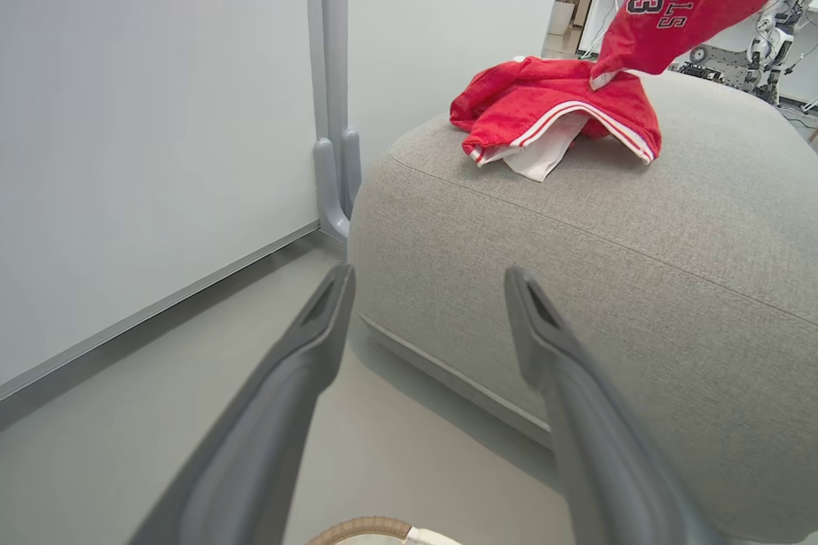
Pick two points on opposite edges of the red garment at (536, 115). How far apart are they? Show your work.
Real size ≈ 18.8 cm
Edge pixels: (455, 125), (650, 103)
Apparent size = √((650 − 455)² + (125 − 103)²) = 196 px
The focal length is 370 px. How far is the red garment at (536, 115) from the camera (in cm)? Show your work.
Distance from the camera = focal length × real size ÷ apparent size = 370 × 18.8 ÷ 196 = 35.5 cm
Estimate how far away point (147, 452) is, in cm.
43.2
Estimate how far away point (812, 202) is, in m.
0.338
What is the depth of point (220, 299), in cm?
64.2
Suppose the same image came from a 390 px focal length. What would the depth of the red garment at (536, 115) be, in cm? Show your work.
Distance from the camera = focal length × real size ÷ apparent size = 390 × 18.8 ÷ 196 = 37.4 cm
